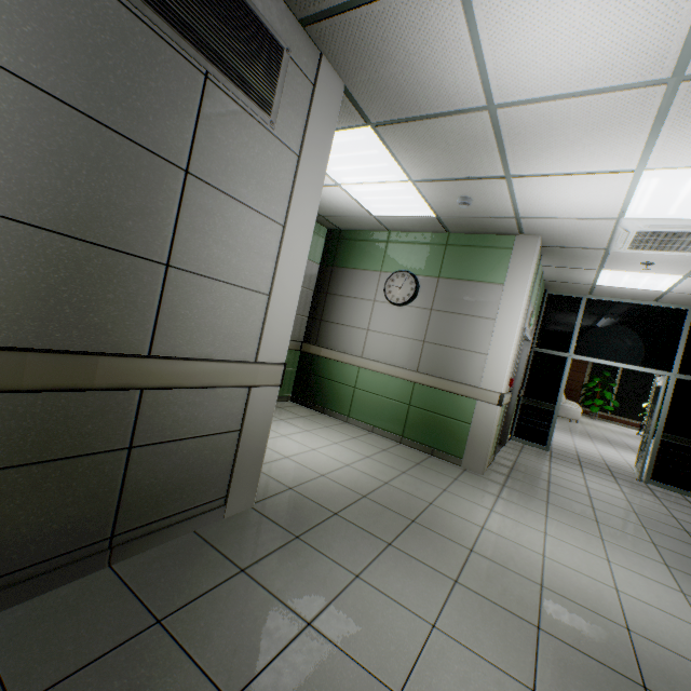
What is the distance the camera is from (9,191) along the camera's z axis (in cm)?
125

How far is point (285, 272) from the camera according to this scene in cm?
247

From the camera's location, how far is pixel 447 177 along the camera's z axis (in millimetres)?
3604

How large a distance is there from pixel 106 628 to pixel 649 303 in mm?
8618

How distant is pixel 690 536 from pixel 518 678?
13.6 feet

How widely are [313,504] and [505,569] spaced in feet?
5.10

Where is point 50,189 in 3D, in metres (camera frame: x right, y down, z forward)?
(-1.15, -0.61, 1.34)

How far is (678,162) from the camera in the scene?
8.61 ft

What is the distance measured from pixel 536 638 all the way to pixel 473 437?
2895 millimetres

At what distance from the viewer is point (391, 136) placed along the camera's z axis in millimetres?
3105

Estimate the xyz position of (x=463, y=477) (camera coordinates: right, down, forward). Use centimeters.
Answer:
(151, 169, 442)

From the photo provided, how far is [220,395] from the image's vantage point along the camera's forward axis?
2242mm

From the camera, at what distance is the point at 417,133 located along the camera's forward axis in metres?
2.98

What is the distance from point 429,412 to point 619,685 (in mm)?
3443

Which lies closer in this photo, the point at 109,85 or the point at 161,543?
the point at 109,85

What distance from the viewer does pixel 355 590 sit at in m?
2.06

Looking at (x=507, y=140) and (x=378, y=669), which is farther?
(x=507, y=140)

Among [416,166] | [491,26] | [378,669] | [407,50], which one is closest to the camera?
[378,669]

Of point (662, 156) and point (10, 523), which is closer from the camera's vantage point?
point (10, 523)

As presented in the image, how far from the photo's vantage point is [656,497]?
5523 millimetres

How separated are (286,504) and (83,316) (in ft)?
6.74

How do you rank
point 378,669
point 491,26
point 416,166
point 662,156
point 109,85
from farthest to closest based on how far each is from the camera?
point 416,166 → point 662,156 → point 491,26 → point 378,669 → point 109,85

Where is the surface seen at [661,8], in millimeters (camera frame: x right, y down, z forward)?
(1484, -1586, 1624)
